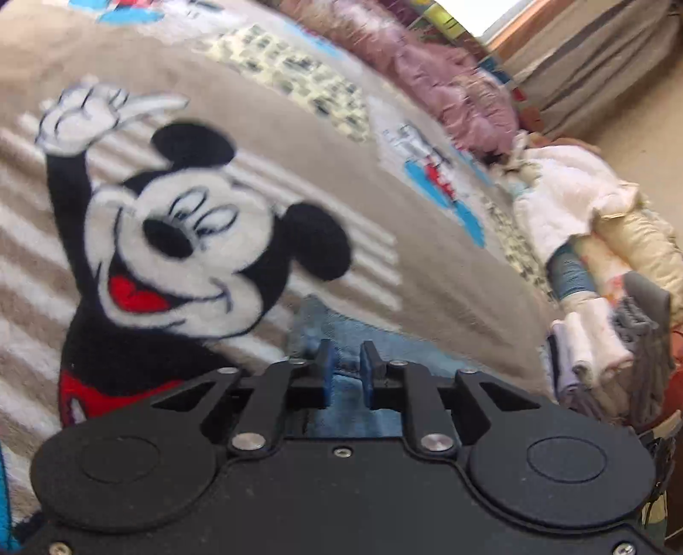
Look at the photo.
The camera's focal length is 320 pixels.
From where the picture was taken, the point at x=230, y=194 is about 7 inches away.
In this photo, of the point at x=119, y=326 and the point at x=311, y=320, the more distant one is the point at x=311, y=320.
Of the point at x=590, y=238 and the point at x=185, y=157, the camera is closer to the point at x=185, y=157.
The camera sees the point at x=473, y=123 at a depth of 40 inches.
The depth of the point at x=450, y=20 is 39 inches.
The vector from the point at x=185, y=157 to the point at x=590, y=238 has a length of 37 inches.
